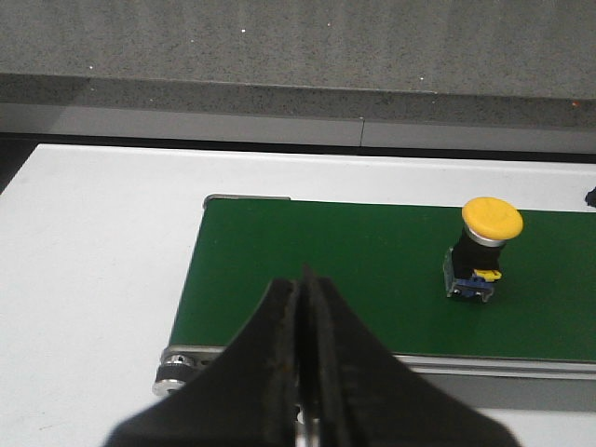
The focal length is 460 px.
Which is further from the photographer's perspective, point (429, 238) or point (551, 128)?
point (551, 128)

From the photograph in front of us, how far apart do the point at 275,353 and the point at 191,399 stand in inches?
0.74

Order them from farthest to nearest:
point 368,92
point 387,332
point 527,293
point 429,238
point 368,92, point 429,238, point 527,293, point 387,332

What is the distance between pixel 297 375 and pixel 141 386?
12.01 inches

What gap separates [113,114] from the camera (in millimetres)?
560

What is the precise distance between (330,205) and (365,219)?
35mm

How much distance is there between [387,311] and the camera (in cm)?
33.1

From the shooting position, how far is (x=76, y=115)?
564mm

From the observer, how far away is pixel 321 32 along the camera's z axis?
0.64 m

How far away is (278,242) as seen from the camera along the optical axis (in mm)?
381

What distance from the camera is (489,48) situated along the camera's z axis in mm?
614

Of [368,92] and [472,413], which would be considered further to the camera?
[368,92]

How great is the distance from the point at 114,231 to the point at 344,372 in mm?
445

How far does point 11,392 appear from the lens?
0.35 metres

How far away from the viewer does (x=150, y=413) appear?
0.06 m

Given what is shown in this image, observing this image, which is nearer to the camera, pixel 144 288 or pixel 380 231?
pixel 380 231

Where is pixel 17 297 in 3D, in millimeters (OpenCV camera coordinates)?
(-250, 84, 410)

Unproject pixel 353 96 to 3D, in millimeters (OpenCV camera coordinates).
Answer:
(63, -123, 529)

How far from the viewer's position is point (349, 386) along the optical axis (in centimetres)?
6.9

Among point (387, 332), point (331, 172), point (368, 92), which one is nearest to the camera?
point (387, 332)

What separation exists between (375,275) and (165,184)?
0.947ft

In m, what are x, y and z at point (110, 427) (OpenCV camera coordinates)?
(-0.135, 0.161, 0.330)

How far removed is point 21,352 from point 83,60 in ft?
1.12
